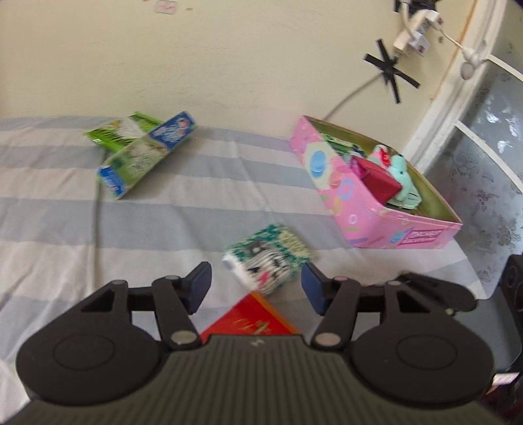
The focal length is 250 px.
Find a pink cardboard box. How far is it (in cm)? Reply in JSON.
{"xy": [346, 195], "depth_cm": 32.3}
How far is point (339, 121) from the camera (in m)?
0.54
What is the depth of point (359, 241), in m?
0.30
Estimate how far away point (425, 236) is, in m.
0.34
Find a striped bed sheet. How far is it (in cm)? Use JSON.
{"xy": [49, 212], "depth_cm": 19.0}
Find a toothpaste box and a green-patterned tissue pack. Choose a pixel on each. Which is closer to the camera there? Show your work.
Toothpaste box: at (143, 153), depth: about 25.8 cm
Green-patterned tissue pack: at (268, 257), depth: about 22.3 cm
Compare the depths: 22.3 < 25.8
Closer to the camera: green-patterned tissue pack
